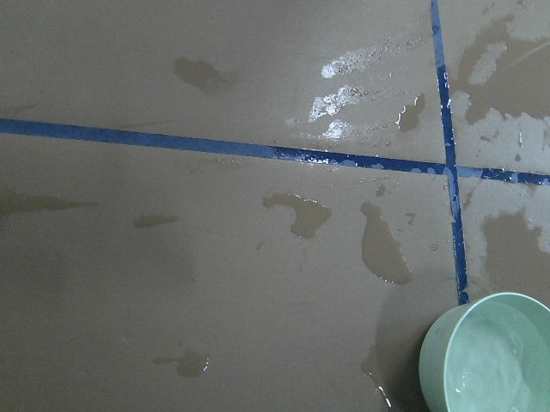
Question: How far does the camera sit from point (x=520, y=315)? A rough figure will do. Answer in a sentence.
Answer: The depth of point (x=520, y=315) is 31 centimetres.

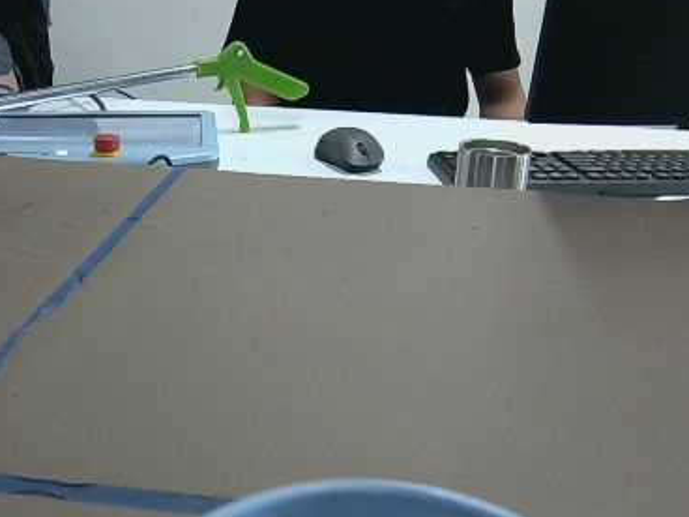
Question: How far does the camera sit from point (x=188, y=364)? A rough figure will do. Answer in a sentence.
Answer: The depth of point (x=188, y=364) is 39 centimetres.

